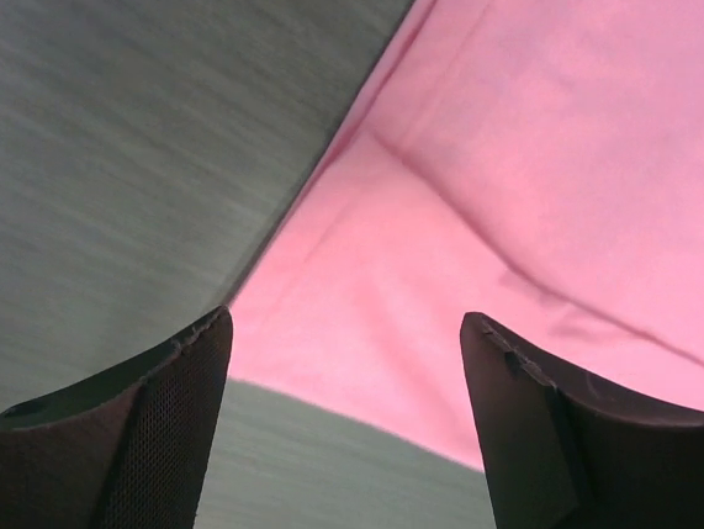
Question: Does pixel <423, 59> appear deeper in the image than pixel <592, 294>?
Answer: No.

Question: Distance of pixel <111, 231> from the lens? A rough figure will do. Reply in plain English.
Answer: The estimated depth of pixel <111, 231> from the camera is 0.19 m.

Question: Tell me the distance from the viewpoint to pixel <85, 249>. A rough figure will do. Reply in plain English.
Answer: Seen from the camera, pixel <85, 249> lies at a depth of 0.20 m.

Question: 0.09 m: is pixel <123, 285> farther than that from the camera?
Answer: Yes.

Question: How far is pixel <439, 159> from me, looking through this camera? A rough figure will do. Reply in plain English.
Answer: From the lens, pixel <439, 159> is about 0.20 m away.

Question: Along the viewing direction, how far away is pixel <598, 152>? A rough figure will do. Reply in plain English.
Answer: The z-distance from the camera to pixel <598, 152> is 0.20 m.

